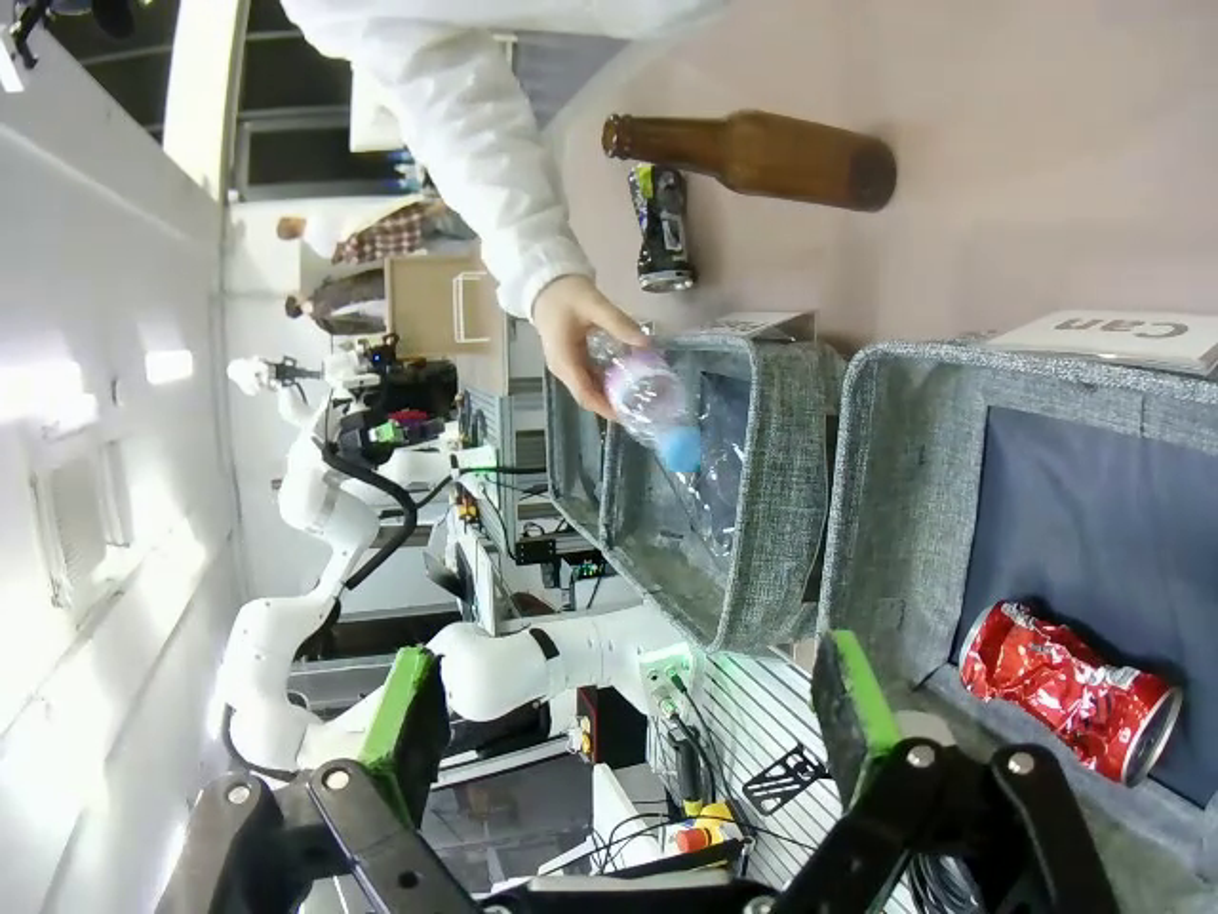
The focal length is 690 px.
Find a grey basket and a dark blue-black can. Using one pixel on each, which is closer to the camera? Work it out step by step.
Grey basket: pixel (880, 476), depth ~ 37.3 cm
Dark blue-black can: pixel (665, 225), depth ~ 66.4 cm
Depths: 37.3 < 66.4
Closer: grey basket
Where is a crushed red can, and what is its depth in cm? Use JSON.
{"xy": [1066, 684], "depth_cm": 26.9}
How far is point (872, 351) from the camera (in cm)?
32.8
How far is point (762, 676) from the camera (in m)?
0.864
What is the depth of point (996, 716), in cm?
34.2
